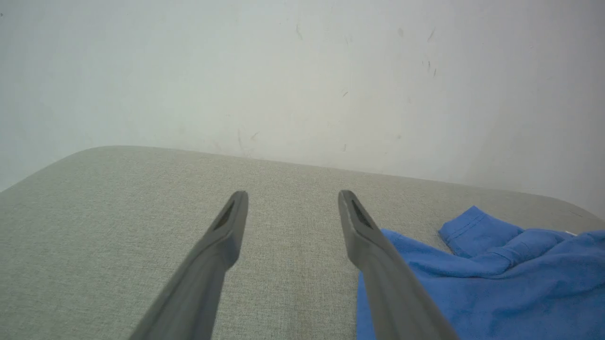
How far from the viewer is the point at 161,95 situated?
546mm

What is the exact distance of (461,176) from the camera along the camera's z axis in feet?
2.06

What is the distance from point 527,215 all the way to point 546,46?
37.6cm

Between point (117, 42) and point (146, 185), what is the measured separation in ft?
1.29

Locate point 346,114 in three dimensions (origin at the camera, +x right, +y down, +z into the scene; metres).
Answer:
(0.106, -0.157, 0.553)

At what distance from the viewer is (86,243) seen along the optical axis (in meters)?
0.23

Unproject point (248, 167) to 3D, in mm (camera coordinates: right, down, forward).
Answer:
(-95, -22, 411)

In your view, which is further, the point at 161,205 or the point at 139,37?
the point at 139,37

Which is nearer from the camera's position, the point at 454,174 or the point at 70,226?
the point at 70,226

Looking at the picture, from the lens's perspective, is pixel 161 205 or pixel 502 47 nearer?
pixel 161 205

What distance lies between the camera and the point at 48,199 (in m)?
0.28

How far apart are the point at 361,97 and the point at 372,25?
0.14 metres

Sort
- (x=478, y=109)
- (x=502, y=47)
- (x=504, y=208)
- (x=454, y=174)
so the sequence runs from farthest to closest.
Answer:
(x=454, y=174) → (x=478, y=109) → (x=502, y=47) → (x=504, y=208)

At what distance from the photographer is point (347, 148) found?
1.965 ft

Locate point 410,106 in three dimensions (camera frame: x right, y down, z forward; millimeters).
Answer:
(253, -173, 536)

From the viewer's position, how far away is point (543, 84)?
0.49 m

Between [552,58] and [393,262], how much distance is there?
0.72m

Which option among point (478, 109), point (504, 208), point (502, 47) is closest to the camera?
point (504, 208)

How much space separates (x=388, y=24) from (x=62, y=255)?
0.61 meters

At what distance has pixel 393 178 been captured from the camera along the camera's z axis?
0.45 m

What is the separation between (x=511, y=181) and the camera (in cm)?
62.7

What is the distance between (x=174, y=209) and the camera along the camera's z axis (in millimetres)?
286

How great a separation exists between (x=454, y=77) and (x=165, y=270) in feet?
2.06
